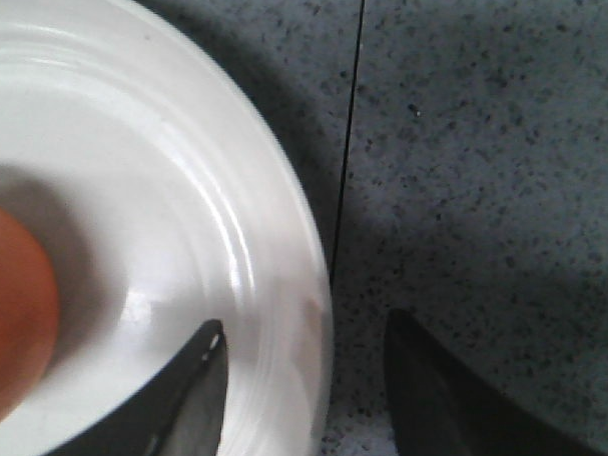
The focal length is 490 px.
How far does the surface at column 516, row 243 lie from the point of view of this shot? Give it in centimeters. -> 15.3 centimeters.
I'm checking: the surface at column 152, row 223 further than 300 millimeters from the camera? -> No.
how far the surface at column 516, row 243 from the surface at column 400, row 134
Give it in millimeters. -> 49 millimeters.
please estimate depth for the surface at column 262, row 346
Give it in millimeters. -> 150 millimeters.
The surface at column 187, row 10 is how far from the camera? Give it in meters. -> 0.156 meters.
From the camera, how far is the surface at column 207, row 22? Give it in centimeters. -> 15.6 centimeters.
